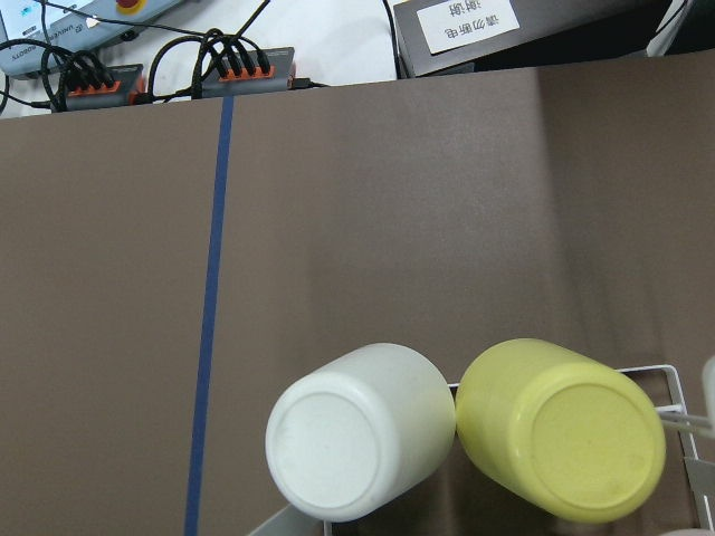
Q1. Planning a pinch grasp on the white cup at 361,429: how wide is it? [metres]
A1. 0.058 m.

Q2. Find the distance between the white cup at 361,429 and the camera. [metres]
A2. 0.198 m.

